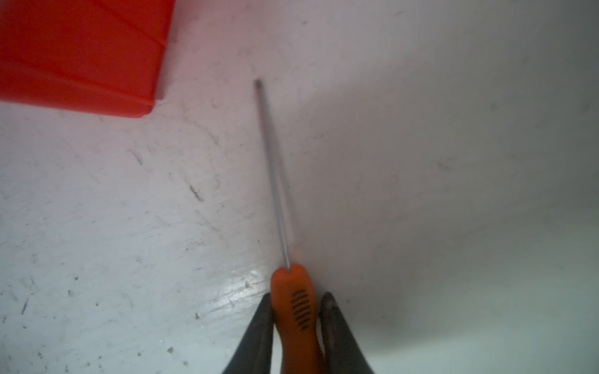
### distance from the screwdriver seen at (x=294, y=310) to the point at (x=48, y=122)? (in inches)
4.9

### Estimate the distance from the camera to the screwdriver seen at (x=294, y=310). (in inches)
3.1

### Estimate the camera's range to the point at (x=304, y=354). (in inches)
3.0

### How far does the point at (x=256, y=297) lie from the point of view of this shot? (in inches)
3.7

### Do you think the point at (x=139, y=292) or the point at (x=114, y=33) is closer to the camera?
point at (x=114, y=33)

### Can you tell how far the point at (x=250, y=127) is from the camera? (in inches)
3.3

### Give the 3D distance separating the point at (x=104, y=226) and the point at (x=250, y=127). (in inches)
3.1

### The point at (x=104, y=226) — depth? (in inches)
3.7

